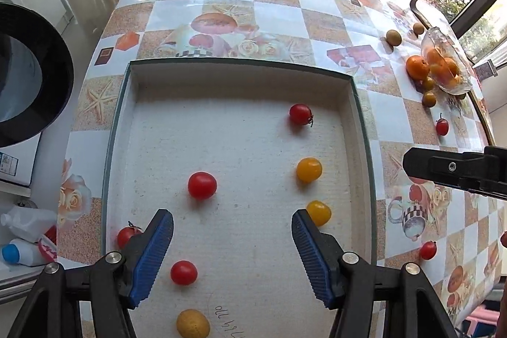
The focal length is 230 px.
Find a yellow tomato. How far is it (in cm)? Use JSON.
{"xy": [308, 170], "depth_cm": 17.5}
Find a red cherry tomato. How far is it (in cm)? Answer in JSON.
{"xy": [202, 185], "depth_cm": 16.2}
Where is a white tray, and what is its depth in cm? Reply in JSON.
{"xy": [192, 116], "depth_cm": 19.6}
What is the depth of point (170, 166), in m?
0.183
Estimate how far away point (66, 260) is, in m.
0.154
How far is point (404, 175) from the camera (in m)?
0.202
